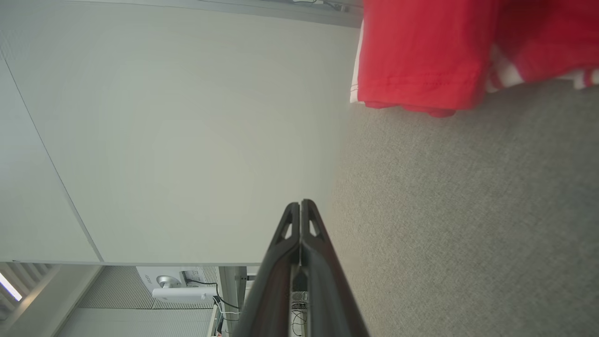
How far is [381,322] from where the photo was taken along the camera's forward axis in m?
0.247

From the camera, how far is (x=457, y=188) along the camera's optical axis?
0.159m

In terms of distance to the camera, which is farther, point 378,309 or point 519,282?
point 378,309

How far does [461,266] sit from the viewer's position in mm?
156

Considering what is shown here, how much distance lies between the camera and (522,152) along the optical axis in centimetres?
12.0

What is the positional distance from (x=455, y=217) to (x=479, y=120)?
6.6 centimetres

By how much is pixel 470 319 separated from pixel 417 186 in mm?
101

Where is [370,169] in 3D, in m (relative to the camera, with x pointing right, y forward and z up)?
(0.086, 0.279, 0.021)

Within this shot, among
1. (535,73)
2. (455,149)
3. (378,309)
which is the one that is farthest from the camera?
(378,309)

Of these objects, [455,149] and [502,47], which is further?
[455,149]

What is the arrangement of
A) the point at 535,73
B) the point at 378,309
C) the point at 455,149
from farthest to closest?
the point at 378,309 → the point at 455,149 → the point at 535,73

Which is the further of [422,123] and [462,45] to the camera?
[422,123]

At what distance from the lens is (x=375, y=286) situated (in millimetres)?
258

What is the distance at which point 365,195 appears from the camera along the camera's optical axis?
29.0 cm

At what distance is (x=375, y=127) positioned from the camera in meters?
0.272

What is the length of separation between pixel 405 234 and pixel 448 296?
0.194ft

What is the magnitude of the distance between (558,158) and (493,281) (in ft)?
0.252

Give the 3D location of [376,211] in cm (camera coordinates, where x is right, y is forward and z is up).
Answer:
(8.7, 25.9, -2.8)

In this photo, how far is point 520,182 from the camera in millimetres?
121

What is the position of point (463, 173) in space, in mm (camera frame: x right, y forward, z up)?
(112, 155, 9)

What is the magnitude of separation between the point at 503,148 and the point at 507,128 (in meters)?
0.011

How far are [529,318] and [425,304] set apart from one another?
7.6 centimetres

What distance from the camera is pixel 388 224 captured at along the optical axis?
0.777 ft
